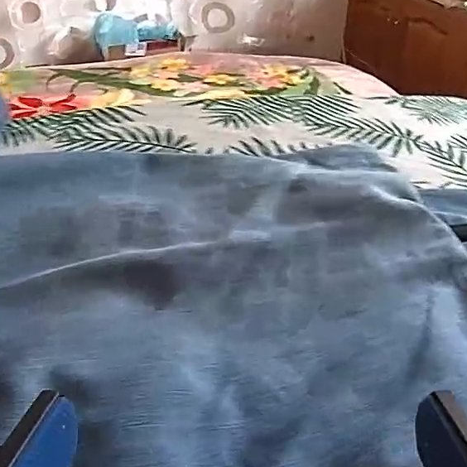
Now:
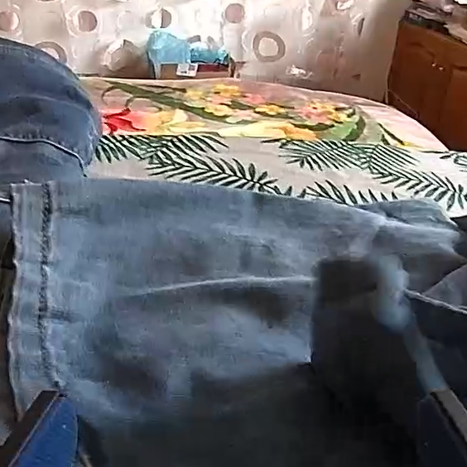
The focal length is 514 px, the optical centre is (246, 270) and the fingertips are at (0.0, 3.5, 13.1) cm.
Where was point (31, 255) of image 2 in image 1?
out of view
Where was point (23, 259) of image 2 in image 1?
out of view
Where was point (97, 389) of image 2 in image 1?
out of view
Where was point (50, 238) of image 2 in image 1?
out of view
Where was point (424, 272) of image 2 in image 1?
[354, 221]
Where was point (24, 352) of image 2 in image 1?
out of view
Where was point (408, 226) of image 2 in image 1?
[335, 172]
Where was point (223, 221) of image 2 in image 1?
[107, 191]
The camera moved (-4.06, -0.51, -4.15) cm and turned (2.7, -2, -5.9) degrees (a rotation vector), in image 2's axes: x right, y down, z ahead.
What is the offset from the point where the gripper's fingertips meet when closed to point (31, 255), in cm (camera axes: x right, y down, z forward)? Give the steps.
Same point in image 1: out of view, so can't triangulate
Depth by eye ≈ 19.7 cm
Right of the camera ≈ -8.8 cm
Down from the camera ≈ -0.6 cm
From the fingertips = (right, down, depth) - fingertips = (-8.8, -0.6, 19.7) - (0.0, 3.5, 13.1) = (-8.8, -4.1, 6.6) cm
Is that point where the fingertips would close? no
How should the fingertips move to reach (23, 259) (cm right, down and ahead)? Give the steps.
Same point in image 1: out of view, so can't triangulate
Depth by eye ≈ 19.3 cm
Right of the camera ≈ -9.0 cm
Down from the camera ≈ -0.4 cm
From the fingertips = (right, down, depth) - fingertips = (-9.0, -0.4, 19.3) - (0.0, 3.5, 13.1) = (-9.0, -3.9, 6.2) cm
Is that point where the fingertips would close? no
